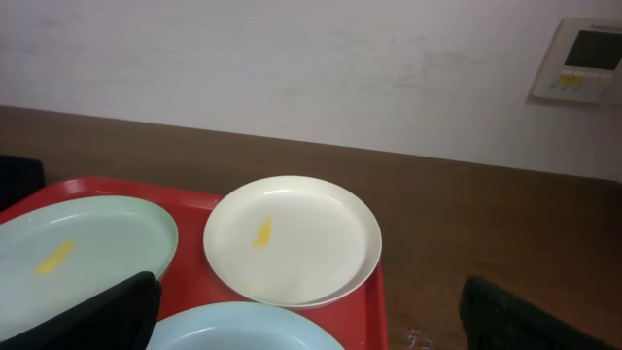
the white plate at (294, 268) forward offset from the jaw tips along the gripper's axis: 0.181 metres.
claw alignment to the tray at (351, 319): 0.038 metres right and 0.164 metres down.
the tray at (351, 319) forward offset from the jaw tips along the gripper's axis: 0.130 metres.
